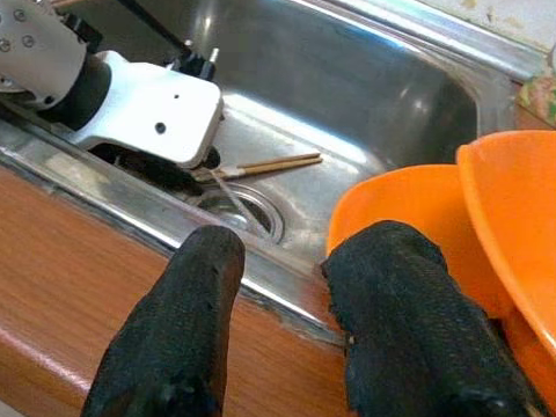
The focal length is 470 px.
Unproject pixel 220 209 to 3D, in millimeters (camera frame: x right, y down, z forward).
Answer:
(-61, 1, 485)

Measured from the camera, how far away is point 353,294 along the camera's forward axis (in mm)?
92

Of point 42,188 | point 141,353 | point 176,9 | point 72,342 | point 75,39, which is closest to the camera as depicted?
point 141,353

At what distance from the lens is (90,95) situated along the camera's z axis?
26.1cm

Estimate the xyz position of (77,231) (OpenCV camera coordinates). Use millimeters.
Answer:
(-85, 10, 192)

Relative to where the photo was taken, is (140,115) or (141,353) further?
(140,115)

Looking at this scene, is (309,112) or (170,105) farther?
(309,112)

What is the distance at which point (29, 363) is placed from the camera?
0.152 m

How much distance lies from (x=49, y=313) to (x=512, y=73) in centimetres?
52.9

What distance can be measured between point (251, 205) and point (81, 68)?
0.264 meters

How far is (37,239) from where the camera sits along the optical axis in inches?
7.24

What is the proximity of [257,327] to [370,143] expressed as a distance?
412 mm

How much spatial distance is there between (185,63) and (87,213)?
0.124m

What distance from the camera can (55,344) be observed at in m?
0.156

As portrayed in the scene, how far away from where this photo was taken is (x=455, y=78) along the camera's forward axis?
472mm

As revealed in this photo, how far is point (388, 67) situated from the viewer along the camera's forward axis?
51.7 cm

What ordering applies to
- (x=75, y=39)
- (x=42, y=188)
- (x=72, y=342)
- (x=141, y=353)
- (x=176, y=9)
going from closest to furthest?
(x=141, y=353)
(x=72, y=342)
(x=42, y=188)
(x=75, y=39)
(x=176, y=9)

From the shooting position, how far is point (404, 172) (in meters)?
0.254

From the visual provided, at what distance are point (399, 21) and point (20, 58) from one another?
0.444 m

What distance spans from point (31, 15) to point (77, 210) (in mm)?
108

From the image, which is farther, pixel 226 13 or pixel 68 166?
pixel 226 13

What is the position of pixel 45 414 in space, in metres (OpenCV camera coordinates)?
(-0.079, 0.070, 0.156)

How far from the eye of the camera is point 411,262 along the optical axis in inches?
3.26
